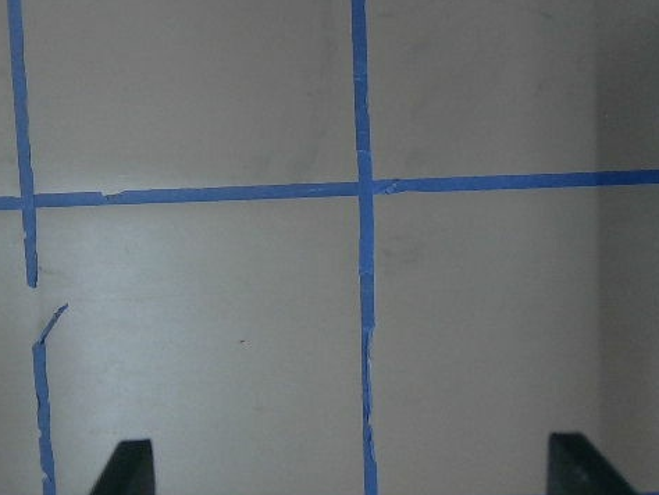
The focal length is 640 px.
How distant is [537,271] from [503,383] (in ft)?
0.284

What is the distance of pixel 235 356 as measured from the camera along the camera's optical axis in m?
0.482

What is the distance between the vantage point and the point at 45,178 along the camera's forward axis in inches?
18.09

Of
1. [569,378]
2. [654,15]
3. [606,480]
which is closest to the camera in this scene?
[606,480]

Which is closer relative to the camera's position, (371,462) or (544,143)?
(544,143)

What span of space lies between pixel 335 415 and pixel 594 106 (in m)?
0.292

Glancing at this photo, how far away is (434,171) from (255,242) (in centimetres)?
13.9

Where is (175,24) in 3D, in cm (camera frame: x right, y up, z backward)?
(-10.9, 15.8, -44.4)

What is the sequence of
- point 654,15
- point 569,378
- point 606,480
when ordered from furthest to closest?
point 569,378, point 654,15, point 606,480

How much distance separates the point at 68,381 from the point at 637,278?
1.402 ft

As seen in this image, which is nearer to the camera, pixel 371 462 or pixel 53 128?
pixel 53 128

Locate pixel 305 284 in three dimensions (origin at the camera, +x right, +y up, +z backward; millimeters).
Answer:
(-18, -27, -474)

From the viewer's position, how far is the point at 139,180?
1.512ft

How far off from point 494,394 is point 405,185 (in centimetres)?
16.9

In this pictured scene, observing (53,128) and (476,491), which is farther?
(476,491)

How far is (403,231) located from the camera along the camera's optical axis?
0.469 metres

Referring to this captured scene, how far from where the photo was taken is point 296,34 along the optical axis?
0.446m

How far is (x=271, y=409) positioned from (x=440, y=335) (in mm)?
137

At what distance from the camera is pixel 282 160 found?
460 millimetres

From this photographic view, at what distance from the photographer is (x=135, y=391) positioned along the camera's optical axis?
1.594ft

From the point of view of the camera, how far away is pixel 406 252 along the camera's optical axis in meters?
0.471

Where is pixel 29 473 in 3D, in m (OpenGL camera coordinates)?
(-0.231, -0.174, -0.495)

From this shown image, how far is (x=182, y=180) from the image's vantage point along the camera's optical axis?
461mm
